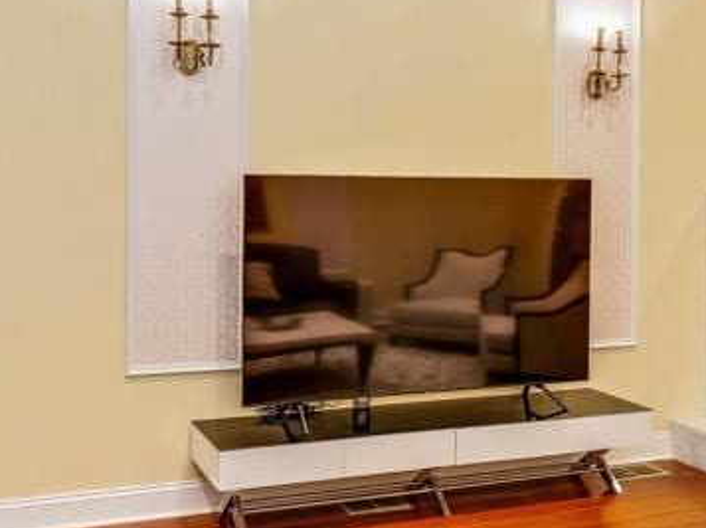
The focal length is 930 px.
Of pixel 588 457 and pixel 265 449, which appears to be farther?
pixel 588 457

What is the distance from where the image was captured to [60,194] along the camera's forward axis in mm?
3437

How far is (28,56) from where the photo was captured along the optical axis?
3361 mm

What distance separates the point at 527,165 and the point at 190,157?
58.9 inches

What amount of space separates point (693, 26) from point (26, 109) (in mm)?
3051

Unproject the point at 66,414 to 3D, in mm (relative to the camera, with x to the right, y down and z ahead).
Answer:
(-1064, 557, 3500)

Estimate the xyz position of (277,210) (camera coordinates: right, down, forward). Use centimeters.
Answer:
(-28, -20, 350)

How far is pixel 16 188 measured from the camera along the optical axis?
11.1 ft

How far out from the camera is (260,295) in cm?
350

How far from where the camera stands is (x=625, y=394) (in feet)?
14.4

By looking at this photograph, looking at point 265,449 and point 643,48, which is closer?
point 265,449

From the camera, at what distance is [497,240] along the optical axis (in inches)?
151

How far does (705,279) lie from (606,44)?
125 centimetres

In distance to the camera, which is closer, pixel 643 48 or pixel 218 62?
pixel 218 62

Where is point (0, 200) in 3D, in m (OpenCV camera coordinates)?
(-1.26, -0.23, 3.36)

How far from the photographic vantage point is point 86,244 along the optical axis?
3.48 meters

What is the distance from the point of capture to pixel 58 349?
3.47 m

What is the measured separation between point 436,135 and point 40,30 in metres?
1.63

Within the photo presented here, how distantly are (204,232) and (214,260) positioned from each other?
0.11 metres

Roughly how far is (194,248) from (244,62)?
75 centimetres

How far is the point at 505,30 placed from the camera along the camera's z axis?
4043 mm
